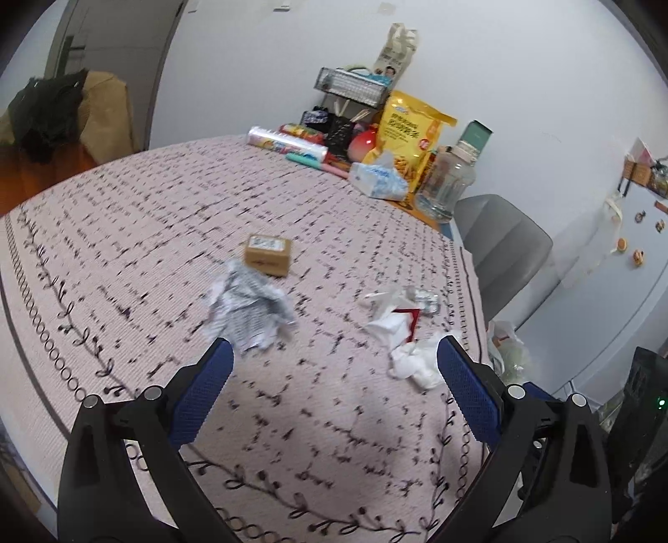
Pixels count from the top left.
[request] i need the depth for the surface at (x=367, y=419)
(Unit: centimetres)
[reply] It's about 17.7 cm away.
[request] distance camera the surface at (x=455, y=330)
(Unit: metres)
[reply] 0.311 m, roughly.
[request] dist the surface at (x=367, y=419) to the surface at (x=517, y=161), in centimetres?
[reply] The distance is about 110.3 cm.
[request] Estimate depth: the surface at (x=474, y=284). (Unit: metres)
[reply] I'd say 0.454 m.
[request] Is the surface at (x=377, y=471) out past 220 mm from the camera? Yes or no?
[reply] No.
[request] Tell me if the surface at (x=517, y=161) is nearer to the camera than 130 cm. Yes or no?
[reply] Yes.
